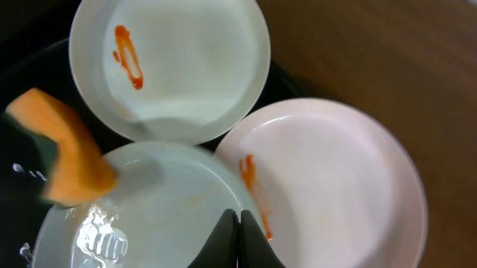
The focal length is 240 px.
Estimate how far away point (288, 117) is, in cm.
24.7
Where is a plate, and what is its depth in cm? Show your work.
Pixel: (338, 194)
Edge pixels: (269, 228), (402, 148)
Span in the image = sqrt((402 - 269)^2 + (228 - 148)^2) = 155 px
Real span ≈ 14.6 cm
Distance = focal length * real span / span in the image = 240 * 14.6 / 155 = 22.6 cm
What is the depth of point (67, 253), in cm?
19.3
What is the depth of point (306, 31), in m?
0.297
